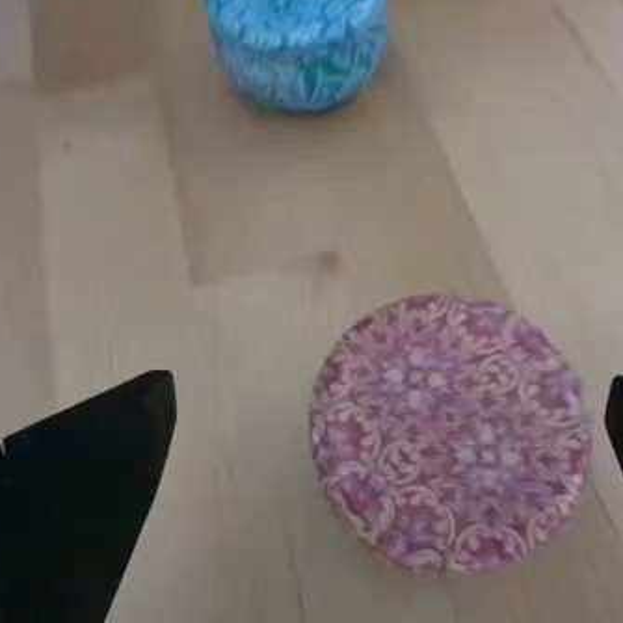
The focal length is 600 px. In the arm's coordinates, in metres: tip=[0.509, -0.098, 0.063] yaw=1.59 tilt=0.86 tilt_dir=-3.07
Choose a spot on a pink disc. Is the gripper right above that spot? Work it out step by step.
Pink disc: pixel (449, 421)
Going straight down, the gripper lands at: (387, 437)
Error right in the picture: about 0.013 m
Error up in the picture: about 0.004 m
Picture right, in the arm's axes = (cos(yaw), sin(yaw)) = (cos(1.59), sin(1.59)) = (-0.019, 1.000)
Picture up, in the arm's axes = (-sin(yaw), cos(yaw)) = (-1.000, -0.019)
Move = error right * picture right + error up * picture up = 0.013 * (-0.019, 1.000) + 0.004 * (-1.000, -0.019) = (-0.004, 0.013) m
Goal = tip + move = (0.509, -0.098) + (-0.004, 0.013) = (0.505, -0.085) m
Distance to move = sqrt((-0.004)^2 + 0.013^2) = 0.014 m
Lined up (within 0.02 m)? 0.014 < 0.02, so yes
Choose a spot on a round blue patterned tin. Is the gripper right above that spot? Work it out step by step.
Round blue patterned tin: pixel (292, 2)
Going straight down, the gripper lands at: (387, 437)
Error right in the picture: about -0.024 m
Error up in the picture: about 0.141 m
Picture right, in the arm's axes = (cos(yaw), sin(yaw)) = (cos(1.59), sin(1.59)) = (-0.019, 1.000)
Picture up, in the arm's axes = (-sin(yaw), cos(yaw)) = (-1.000, -0.019)
Move = error right * picture right + error up * picture up = -0.024 * (-0.019, 1.000) + 0.141 * (-1.000, -0.019) = (-0.141, -0.027) m
Goal = tip + move = (0.509, -0.098) + (-0.141, -0.027) = (0.368, -0.125) m
Distance to move = sqrt((-0.141)^2 + (-0.027)^2) = 0.144 m
Lined up (within 0.02 m)? 0.144 >= 0.02, so no
